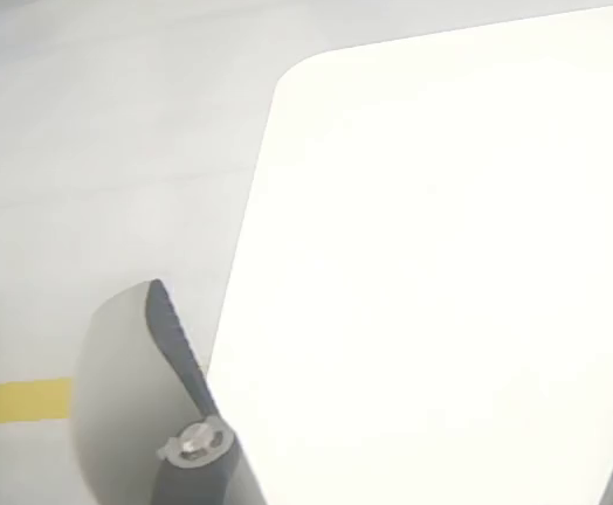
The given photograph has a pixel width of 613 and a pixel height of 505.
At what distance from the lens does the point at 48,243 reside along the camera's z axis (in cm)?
174.9

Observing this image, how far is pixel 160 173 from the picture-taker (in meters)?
1.796

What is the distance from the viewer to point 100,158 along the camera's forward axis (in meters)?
1.958

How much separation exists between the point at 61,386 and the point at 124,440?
1.397 metres

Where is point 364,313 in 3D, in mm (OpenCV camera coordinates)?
(36, 39, 357)

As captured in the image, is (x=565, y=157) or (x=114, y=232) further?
(x=114, y=232)

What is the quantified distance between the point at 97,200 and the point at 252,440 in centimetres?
161.0

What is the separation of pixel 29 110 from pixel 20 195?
512mm

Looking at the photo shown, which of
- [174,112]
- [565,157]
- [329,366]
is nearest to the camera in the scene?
[329,366]

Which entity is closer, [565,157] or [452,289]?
[452,289]

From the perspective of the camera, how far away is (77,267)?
1.637 metres

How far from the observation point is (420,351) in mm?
323

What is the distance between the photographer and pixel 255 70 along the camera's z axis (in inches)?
79.49

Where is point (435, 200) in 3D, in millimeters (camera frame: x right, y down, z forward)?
(92, -38, 402)

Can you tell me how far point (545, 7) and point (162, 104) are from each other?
128.7 centimetres

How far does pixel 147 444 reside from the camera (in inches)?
3.97

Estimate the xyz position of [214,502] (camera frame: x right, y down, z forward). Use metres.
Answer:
(-0.015, 0.039, 0.088)

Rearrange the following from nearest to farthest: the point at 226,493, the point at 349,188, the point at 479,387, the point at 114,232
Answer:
1. the point at 226,493
2. the point at 479,387
3. the point at 349,188
4. the point at 114,232

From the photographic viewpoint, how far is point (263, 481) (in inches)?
11.81

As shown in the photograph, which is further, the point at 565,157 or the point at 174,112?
the point at 174,112

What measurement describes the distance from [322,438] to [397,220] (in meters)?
0.168

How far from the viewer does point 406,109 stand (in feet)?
1.590

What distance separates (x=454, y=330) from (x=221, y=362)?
0.490 ft
